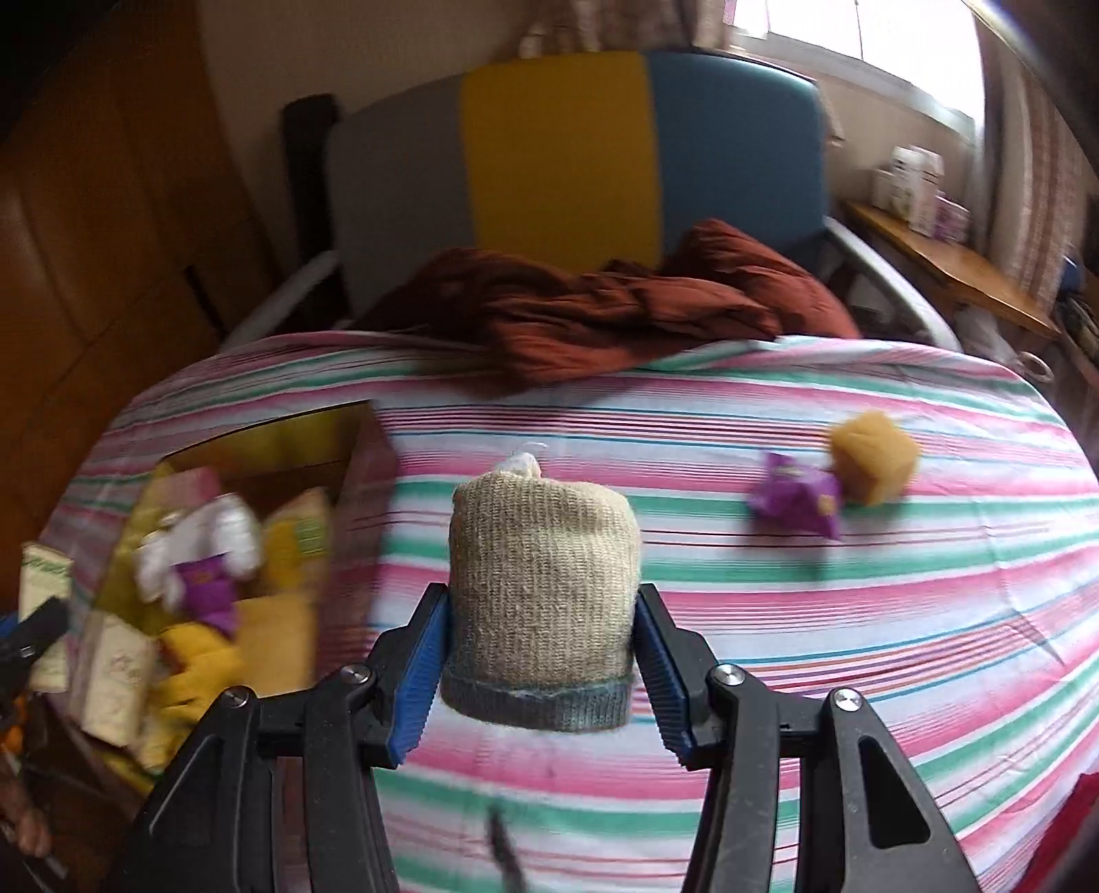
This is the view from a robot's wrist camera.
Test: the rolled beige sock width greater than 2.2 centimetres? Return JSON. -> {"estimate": true}
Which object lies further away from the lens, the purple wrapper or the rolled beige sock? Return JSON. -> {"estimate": "purple wrapper"}
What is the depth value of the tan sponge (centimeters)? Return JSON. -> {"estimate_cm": 22.5}
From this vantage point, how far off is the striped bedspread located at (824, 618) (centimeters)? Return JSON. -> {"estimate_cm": 19.2}
